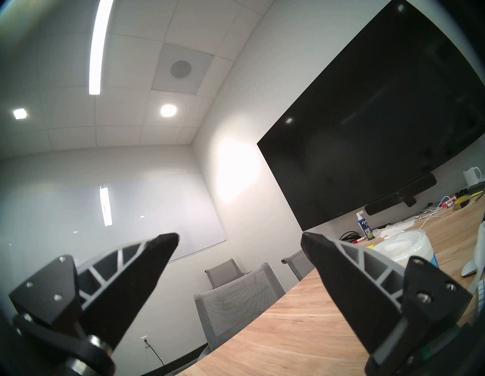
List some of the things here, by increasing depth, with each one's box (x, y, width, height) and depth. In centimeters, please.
1. gray mesh chair: [194, 262, 90, 89]; 87.7 cm
2. large black television: [258, 1, 227, 229]; 90.0 cm
3. black soundbar: [365, 173, 72, 42]; 96.5 cm
4. blue spray bottle: [357, 211, 17, 29]; 112.2 cm
5. gray mesh chair: [281, 250, 33, 31]; 114.2 cm
6. whiteboard: [0, 174, 225, 99]; 173.4 cm
7. gray mesh chair: [205, 258, 38, 30]; 242.3 cm

